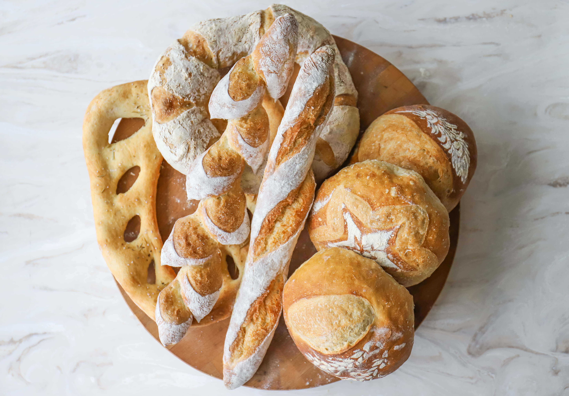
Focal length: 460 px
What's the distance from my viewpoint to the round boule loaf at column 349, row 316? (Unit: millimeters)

496 millimeters

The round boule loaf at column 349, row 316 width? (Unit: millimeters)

157 millimeters

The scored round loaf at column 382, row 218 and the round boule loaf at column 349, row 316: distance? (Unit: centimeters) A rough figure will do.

11 centimeters

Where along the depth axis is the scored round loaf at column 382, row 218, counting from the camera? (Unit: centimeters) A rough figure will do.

51 centimeters

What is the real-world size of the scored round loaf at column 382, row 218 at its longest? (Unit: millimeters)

163 millimeters

